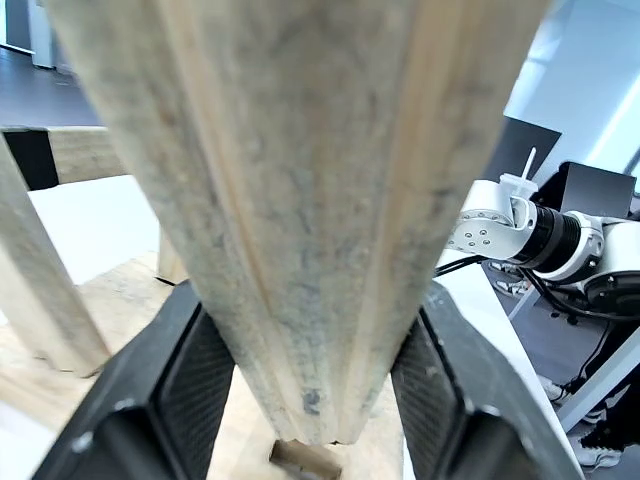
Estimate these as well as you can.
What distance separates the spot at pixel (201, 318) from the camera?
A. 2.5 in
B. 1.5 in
A.
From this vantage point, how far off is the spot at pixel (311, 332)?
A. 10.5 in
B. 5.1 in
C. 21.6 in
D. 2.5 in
D.
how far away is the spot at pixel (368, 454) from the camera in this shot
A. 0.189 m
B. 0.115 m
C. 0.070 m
A.
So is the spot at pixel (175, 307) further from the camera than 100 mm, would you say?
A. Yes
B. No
B.
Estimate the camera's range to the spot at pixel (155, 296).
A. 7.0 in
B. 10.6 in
B.
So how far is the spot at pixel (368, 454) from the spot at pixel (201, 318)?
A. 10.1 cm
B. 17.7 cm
B.
